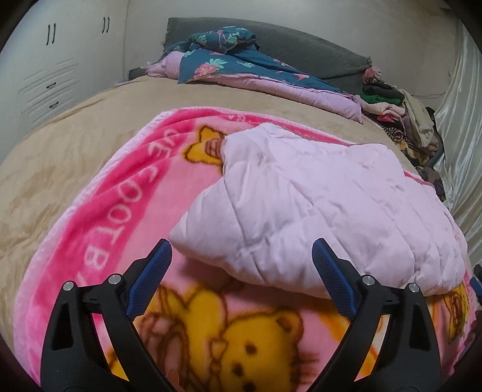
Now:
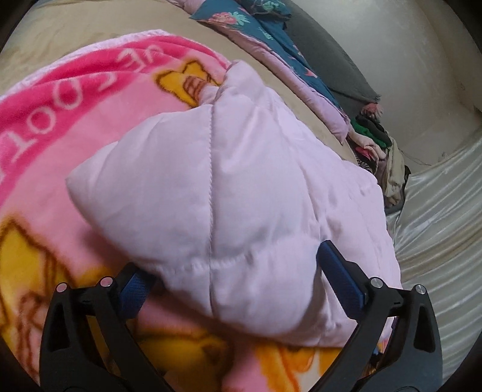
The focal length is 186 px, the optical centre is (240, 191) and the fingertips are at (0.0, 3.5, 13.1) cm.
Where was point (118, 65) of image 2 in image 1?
[152, 158]
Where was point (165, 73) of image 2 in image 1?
[188, 149]
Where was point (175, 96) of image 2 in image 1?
[204, 162]
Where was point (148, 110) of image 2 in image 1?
[191, 182]
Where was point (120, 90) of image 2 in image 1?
[165, 175]
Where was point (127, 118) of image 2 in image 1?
[179, 193]
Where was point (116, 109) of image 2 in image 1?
[169, 189]
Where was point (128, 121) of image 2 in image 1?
[180, 195]
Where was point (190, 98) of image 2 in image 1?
[215, 159]
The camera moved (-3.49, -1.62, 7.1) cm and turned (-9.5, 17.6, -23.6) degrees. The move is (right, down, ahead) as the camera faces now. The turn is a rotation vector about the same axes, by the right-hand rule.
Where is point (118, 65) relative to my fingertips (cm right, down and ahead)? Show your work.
Same point in image 1: (152, 158)
Lens distortion: too large to triangulate
Estimated depth ≈ 16.3 cm
Right of the camera ≈ -16.2 cm
Down from the camera ≈ -16.7 cm
Offset = (right, down, depth) − fingertips = (-16.2, -16.7, 16.3) − (0.0, 3.5, 13.1) = (-16.2, -20.2, 3.2) cm
If I closed now, would that point be between the fingertips? no
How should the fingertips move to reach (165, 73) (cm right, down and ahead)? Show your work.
Same point in image 1: (188, 149)
Lens distortion: too large to triangulate
Estimated depth ≈ 22.3 cm
Right of the camera ≈ -11.4 cm
Down from the camera ≈ -17.9 cm
Offset = (right, down, depth) − fingertips = (-11.4, -17.9, 22.3) − (0.0, 3.5, 13.1) = (-11.4, -21.4, 9.2) cm
If I closed now, would that point be between the fingertips? no
